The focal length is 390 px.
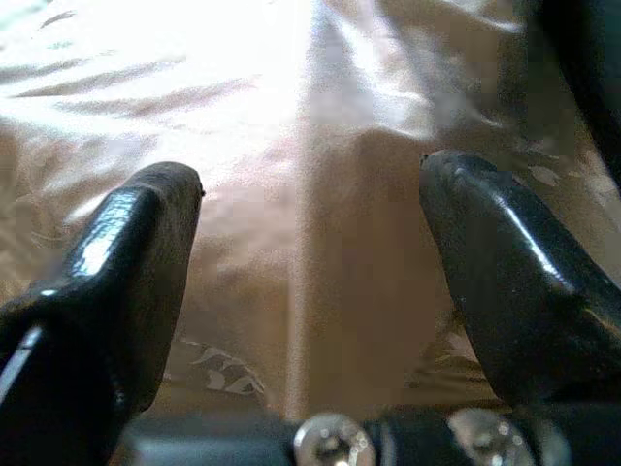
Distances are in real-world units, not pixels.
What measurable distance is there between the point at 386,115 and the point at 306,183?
0.172 feet

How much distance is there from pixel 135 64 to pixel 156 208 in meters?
0.22

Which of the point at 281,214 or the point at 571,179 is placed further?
the point at 571,179

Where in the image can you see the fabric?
[291, 125]

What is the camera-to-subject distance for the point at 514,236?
6.2 centimetres

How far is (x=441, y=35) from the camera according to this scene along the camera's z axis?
0.22 metres

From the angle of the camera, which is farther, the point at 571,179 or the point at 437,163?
the point at 571,179

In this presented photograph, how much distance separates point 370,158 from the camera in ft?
0.52

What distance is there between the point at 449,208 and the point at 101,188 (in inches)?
6.69

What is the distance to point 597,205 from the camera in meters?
0.31

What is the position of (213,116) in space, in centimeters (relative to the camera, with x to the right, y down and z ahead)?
(-4.9, -5.8, 20.1)

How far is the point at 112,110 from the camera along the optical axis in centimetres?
21.5

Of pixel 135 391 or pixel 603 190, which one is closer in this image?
pixel 135 391

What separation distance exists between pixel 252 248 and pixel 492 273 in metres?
0.11

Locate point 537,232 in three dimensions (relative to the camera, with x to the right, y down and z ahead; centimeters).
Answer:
(3.6, 0.1, 6.1)

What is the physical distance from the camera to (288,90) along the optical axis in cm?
19.8

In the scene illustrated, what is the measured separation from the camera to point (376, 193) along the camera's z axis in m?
0.16

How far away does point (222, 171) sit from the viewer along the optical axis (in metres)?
0.18
